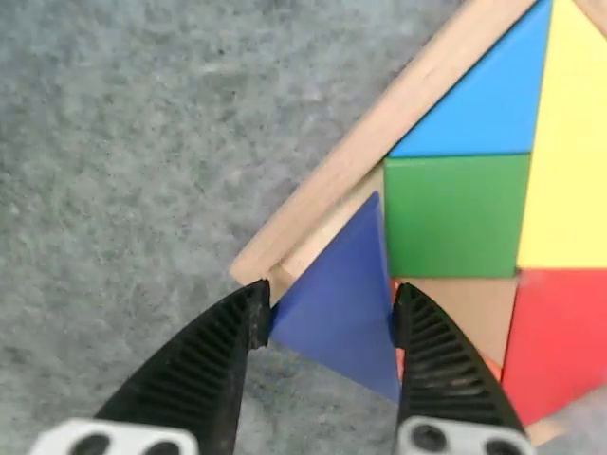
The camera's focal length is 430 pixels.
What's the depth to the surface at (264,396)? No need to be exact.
Around 169 millimetres.

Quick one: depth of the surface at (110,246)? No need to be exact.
Estimated at 145 millimetres.

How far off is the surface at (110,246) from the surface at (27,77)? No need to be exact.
The distance is about 56 millimetres.

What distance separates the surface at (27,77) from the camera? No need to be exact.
123 millimetres.

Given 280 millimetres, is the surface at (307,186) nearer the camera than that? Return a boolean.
True

